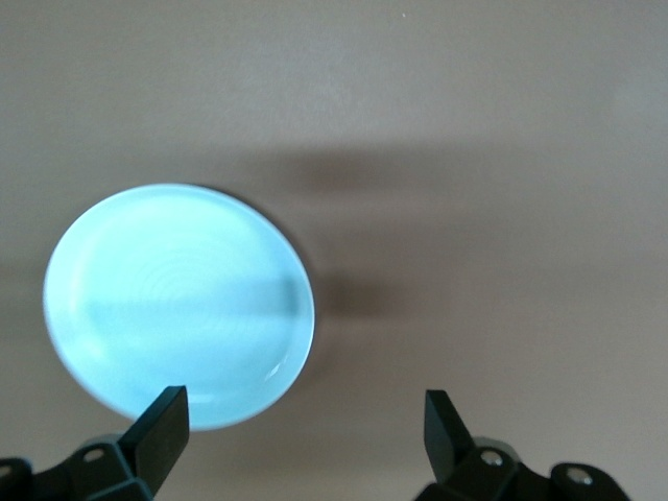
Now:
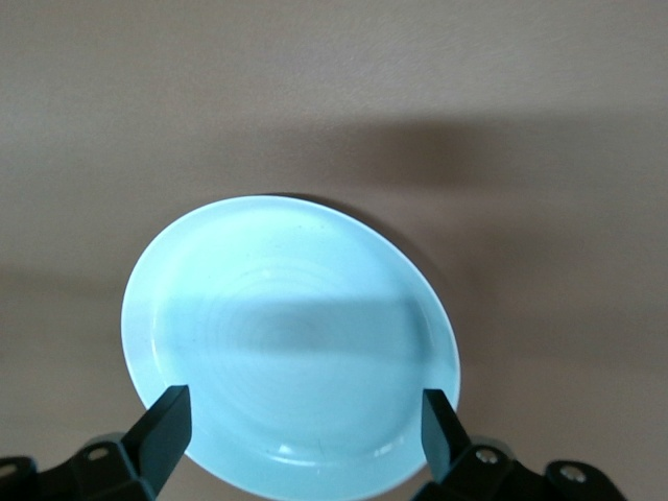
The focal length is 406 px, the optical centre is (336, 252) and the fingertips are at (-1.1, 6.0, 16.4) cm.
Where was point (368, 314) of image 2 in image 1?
[253, 281]
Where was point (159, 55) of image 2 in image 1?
[70, 79]
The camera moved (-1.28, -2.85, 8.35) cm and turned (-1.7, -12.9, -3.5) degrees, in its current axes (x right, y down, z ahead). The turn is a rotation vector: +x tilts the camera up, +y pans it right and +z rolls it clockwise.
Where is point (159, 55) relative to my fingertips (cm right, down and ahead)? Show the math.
Same point in image 1: (70, 79)
Lens distortion: small
Without the rotation = (70, 79) rotated by (1.7, 12.9, 3.5) degrees = (193, 72)
Disparity in x = 193 − 159 = 34 px
Pixels from centre = 193 − 336 = -143 px
Depth = (focal length × move right − pixels from centre × move ahead) ÷ disparity = (406 × (-1.28) − (-143) × 8.35) ÷ 34 = (-519.68 − (-1194.05)) ÷ 34 = 674.37 ÷ 34 = 19.8 cm
Right of the camera ≈ -8.7 cm
Down from the camera ≈ -9.7 cm
From the fingertips = (right, down, depth) − fingertips = (-8.7, -9.7, 19.8) − (-1.1, 6.0, 16.4) = (-7.6, -15.7, 3.4) cm
Between the fingers? no
